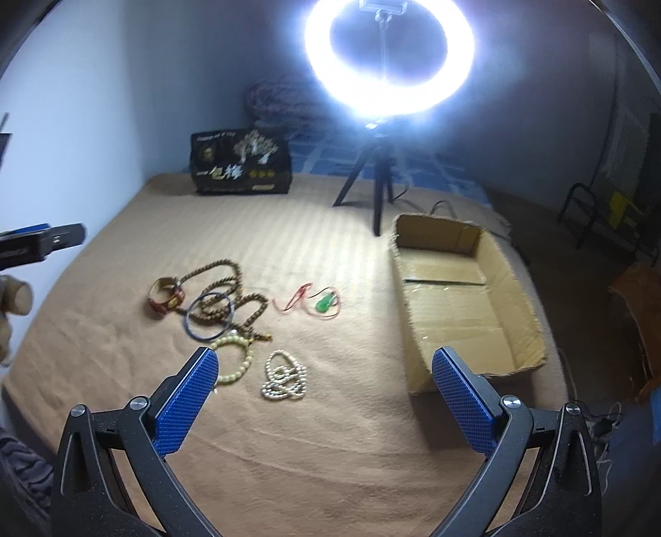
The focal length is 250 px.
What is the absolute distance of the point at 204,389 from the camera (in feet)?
0.288

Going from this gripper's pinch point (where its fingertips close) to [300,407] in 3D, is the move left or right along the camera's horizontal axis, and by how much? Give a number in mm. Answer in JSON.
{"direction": "left", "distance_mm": 26}

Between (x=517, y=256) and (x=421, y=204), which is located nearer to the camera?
(x=517, y=256)

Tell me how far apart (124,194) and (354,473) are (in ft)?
2.605

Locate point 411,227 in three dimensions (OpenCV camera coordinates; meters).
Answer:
(0.137, -0.075, 0.386)

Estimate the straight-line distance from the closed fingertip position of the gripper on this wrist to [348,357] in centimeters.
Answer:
15.9

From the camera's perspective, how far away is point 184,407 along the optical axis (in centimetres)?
7.2

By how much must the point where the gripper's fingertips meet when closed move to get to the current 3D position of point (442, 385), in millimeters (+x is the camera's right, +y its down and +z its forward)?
(48, 10, -38)

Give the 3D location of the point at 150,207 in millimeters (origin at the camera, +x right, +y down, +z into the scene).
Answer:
(-439, -169, 513)

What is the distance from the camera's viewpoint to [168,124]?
0.608m

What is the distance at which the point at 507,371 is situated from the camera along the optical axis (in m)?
0.242

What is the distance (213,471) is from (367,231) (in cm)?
42.8

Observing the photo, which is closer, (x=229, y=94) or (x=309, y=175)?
(x=309, y=175)

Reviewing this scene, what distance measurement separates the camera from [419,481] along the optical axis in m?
0.173

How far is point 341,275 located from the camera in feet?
1.207

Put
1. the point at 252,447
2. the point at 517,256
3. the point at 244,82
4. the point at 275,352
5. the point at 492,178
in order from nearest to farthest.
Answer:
1. the point at 252,447
2. the point at 275,352
3. the point at 517,256
4. the point at 244,82
5. the point at 492,178

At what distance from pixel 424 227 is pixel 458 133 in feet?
4.188

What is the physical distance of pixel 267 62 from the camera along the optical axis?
1.069 metres

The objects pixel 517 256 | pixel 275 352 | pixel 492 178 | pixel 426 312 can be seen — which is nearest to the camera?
pixel 275 352

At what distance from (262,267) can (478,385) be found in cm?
34.1

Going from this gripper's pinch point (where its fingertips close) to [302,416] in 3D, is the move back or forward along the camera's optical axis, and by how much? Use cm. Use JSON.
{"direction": "forward", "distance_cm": 9.7}

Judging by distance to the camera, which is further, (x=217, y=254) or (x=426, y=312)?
(x=217, y=254)

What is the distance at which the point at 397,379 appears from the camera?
256 millimetres

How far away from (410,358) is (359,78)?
0.410 meters

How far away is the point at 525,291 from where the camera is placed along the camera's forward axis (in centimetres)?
35.7

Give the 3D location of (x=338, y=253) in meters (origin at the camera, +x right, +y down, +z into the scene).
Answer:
(0.022, -0.034, 0.403)

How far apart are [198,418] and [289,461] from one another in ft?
0.346
